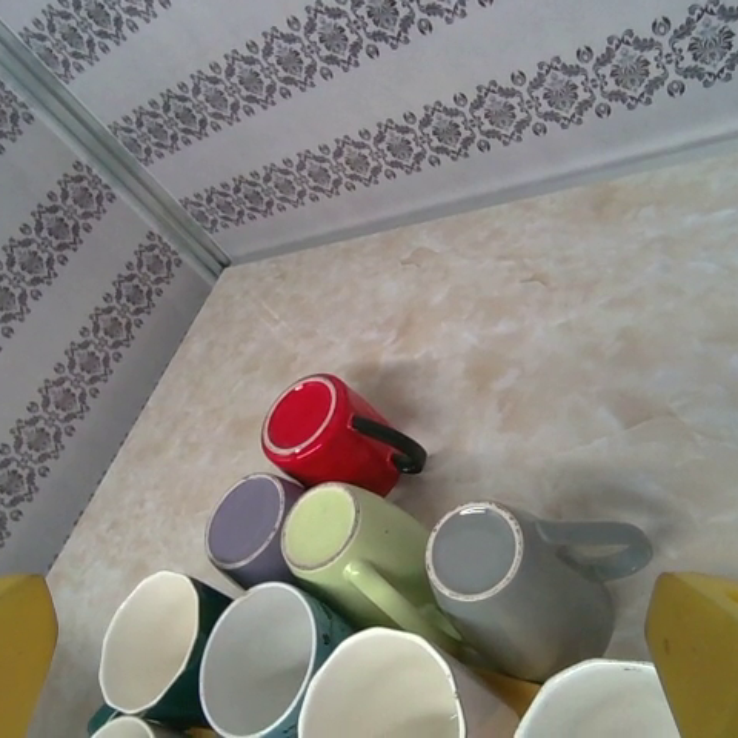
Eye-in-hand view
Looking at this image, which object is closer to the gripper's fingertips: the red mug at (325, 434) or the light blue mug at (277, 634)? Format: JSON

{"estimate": "light blue mug"}

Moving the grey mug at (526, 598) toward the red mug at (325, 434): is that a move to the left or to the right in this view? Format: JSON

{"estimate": "left"}

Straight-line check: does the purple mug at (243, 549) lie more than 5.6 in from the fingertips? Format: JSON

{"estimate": true}

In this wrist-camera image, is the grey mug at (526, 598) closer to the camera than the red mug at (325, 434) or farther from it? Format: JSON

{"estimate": "closer"}

